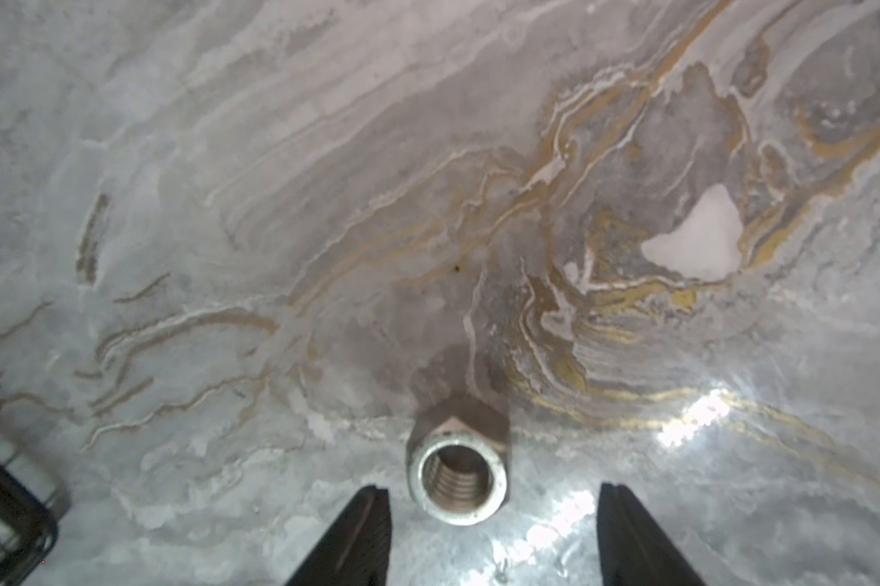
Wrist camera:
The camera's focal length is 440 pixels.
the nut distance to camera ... 4.0in.
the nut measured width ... 0.9in.
